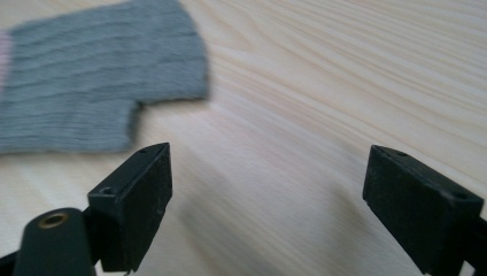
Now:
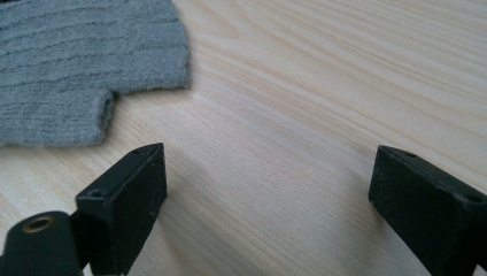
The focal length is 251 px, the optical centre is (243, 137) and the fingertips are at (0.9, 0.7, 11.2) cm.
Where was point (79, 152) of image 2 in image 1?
[109, 158]
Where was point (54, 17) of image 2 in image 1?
[83, 32]
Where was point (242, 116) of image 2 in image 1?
[258, 126]
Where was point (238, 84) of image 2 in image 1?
[253, 95]
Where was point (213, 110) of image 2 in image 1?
[230, 120]
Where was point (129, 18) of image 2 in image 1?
[151, 33]
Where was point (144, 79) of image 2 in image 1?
[166, 91]
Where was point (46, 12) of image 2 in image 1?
[75, 27]
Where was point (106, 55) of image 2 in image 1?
[131, 68]
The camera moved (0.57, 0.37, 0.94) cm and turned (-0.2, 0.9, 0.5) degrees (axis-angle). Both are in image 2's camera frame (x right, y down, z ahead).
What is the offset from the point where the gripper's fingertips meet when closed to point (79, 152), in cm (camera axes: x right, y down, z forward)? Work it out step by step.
Match in image 1: (109, 158)
Lens distortion: small
Without the rotation = (109, 158) rotated by (0.2, -0.9, -0.5) degrees = (104, 158)
Shift in x = 104 - 79 = 25 px
Pixels from centre = 104 - 243 = -139 px
Depth = (focal length * move right - pixels from centre * move ahead) / shift = (251 * 0.57 - (-139) * 0.94) / 25 = (143.07 - (-130.66)) / 25 = 273.73 / 25 = 10.9 cm
Right of the camera = (x - centre x) * depth / focal length = (79 - 243) * 10.9 / 251 = -7.1 cm
Down from the camera = (y - centre y) * depth / focal length = (152 - 137) * 10.9 / 251 = 0.7 cm
From the fingertips = (right, down, depth) - fingertips = (-7.1, 0.7, 10.9) - (0.9, 0.7, 11.2) = (-8.0, 0.0, -0.3) cm
Is that point where the fingertips would close? no
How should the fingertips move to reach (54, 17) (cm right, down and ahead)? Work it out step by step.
Match in image 1: (83, 32)
Lens distortion: small
Without the rotation = (83, 32) rotated by (0.2, -0.9, -0.5) degrees = (76, 31)
Shift in x = 76 - 54 = 22 px
Pixels from centre = 76 - 243 = -167 px
Depth = (focal length * move right - pixels from centre * move ahead) / shift = (251 * 0.57 - (-167) * 0.94) / 22 = (143.07 - (-156.98)) / 22 = 300.05 / 22 = 13.6 cm
Right of the camera = (x - centre x) * depth / focal length = (54 - 243) * 13.6 / 251 = -10.2 cm
Down from the camera = (y - centre y) * depth / focal length = (17 - 137) * 13.6 / 251 = -6.5 cm
From the fingertips = (right, down, depth) - fingertips = (-10.2, -6.5, 13.6) - (0.9, 0.7, 11.2) = (-11.1, -7.2, 2.4) cm
Is that point where the fingertips would close? no
